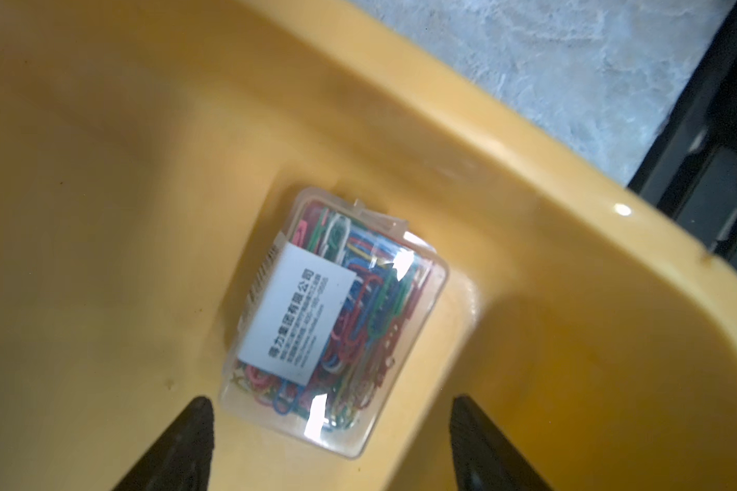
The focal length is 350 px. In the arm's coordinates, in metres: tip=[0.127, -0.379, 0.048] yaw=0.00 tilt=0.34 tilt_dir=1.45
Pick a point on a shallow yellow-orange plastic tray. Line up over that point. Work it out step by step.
Shallow yellow-orange plastic tray: pixel (103, 82)
Where the gripper would land: (329, 383)
Gap right in the picture: about -0.068 m
Gap up in the picture: about 0.086 m
Picture right, in the arm's axes = (cos(yaw), sin(yaw)) = (cos(0.00), sin(0.00)) = (1.000, 0.000)
Picture up, in the arm's axes = (-sin(yaw), cos(yaw)) = (0.000, 1.000)
Move = gap right * picture right + gap up * picture up = -0.068 * (1.000, 0.000) + 0.086 * (0.000, 1.000) = (-0.068, 0.086) m
Goal = tip + move = (0.127, -0.379) + (-0.068, 0.086) = (0.059, -0.293) m
Distance to move = sqrt((-0.068)^2 + 0.086^2) = 0.110 m
Lined up before the move (within 0.02 m)? 0.110 >= 0.02, so no
